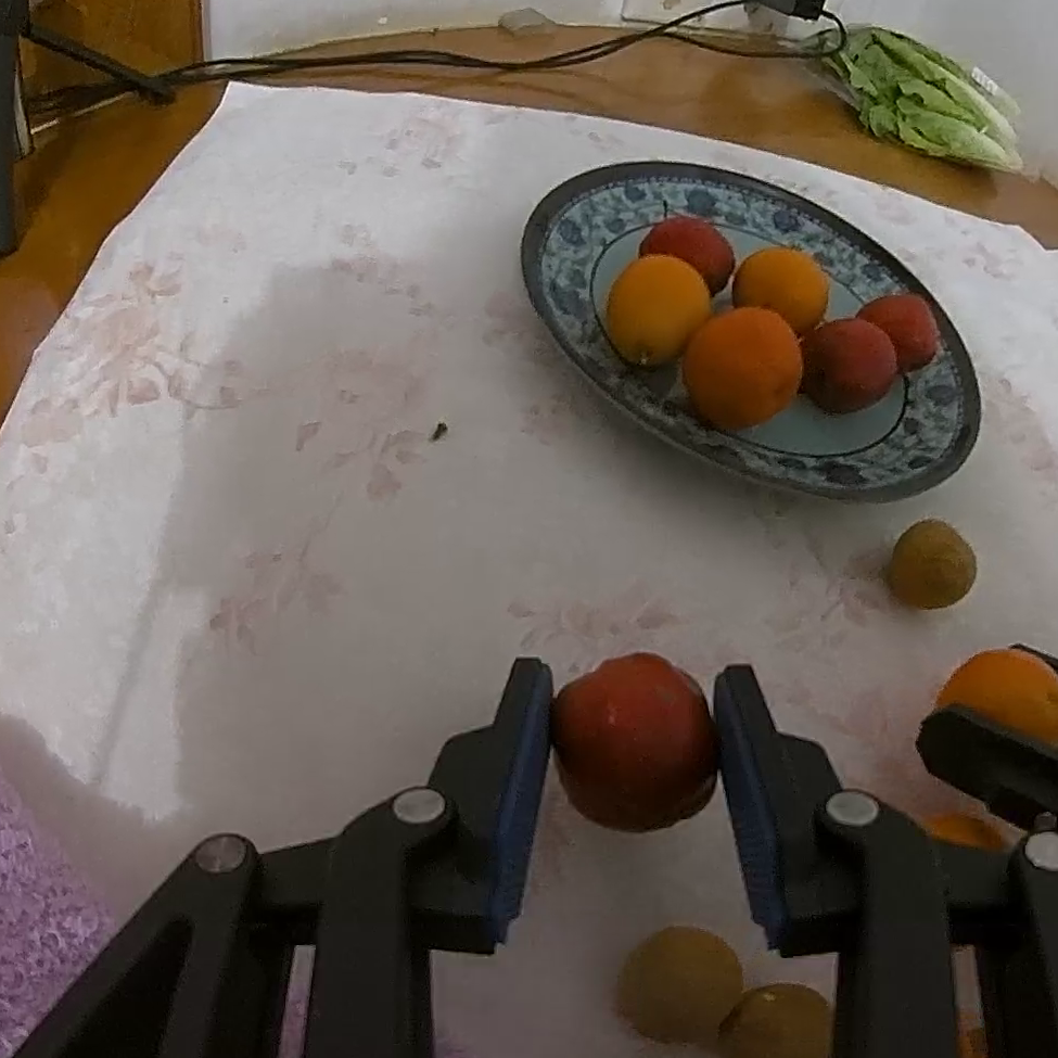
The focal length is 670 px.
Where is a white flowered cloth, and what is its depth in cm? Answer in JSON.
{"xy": [229, 584], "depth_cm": 13.7}
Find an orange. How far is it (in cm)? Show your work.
Position in the image: (741, 364)
Endpoints: (723, 314), (763, 420)
Apparent size = √((763 − 723)² + (420 − 314)²) = 113 px
Physical size ≈ 3.2 cm
Distance = focal length × physical size / apparent size = 670 × 3.2 / 113 = 19.0 cm
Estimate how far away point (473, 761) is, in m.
0.09
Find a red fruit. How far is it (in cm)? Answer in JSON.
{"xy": [633, 730], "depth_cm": 10.7}
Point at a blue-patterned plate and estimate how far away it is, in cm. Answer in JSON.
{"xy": [899, 447], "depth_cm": 21.1}
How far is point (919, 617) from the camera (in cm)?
18.4
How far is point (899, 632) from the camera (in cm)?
17.9
